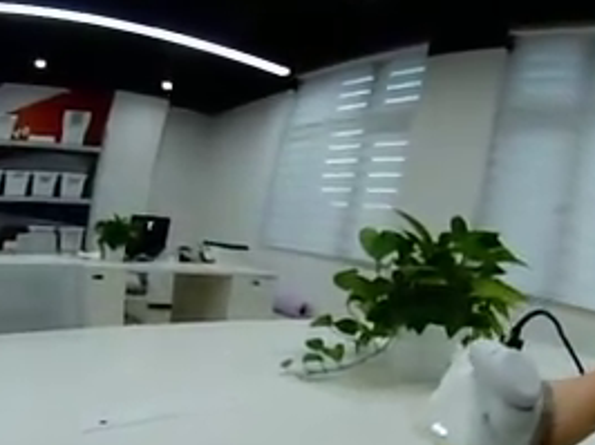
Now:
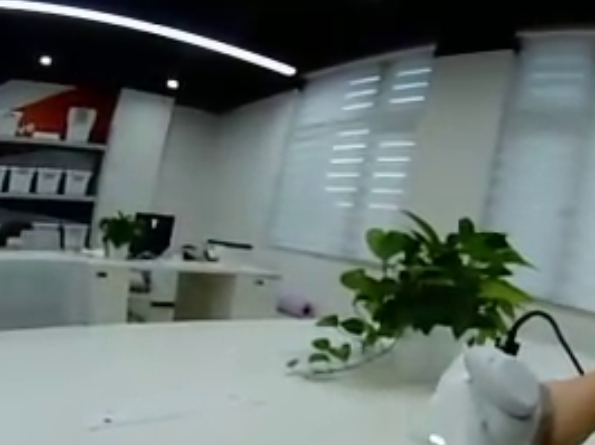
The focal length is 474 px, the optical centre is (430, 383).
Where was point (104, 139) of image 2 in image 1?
[99, 141]
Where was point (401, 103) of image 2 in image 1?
[395, 103]
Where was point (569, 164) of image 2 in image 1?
[562, 161]
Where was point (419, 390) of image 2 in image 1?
[414, 388]
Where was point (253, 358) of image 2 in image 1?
[249, 359]
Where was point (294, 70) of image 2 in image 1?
[288, 71]
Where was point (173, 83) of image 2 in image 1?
[167, 85]
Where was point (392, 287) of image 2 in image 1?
[385, 287]
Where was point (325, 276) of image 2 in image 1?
[320, 276]
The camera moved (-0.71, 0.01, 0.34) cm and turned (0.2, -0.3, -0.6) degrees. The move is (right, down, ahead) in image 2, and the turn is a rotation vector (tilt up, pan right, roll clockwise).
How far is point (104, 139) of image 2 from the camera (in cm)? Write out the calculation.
In image 1: (99, 141)
Lens distortion: too large to triangulate
Depth by eye ≈ 372.6 cm
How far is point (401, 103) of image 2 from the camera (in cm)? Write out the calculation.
In image 1: (395, 103)
Lens distortion: too large to triangulate
Depth by eye ≈ 312.4 cm
